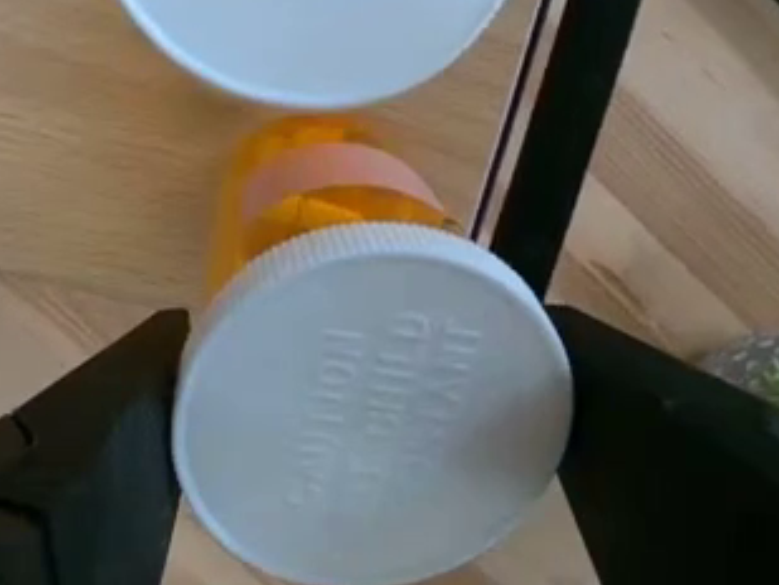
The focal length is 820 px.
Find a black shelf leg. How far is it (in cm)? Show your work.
Position in the image: (583, 23)
Endpoints: (566, 3), (634, 23)
Size in the image = sqrt((634 - 566)**2 + (23 - 3)**2) = 71 px
Actual size ~ 1.1 cm
Depth = focal length * actual size / size in the image = 820 * 1.1 / 71 = 12.7 cm
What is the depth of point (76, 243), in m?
0.152
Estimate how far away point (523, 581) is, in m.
0.339
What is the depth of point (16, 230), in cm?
15.0
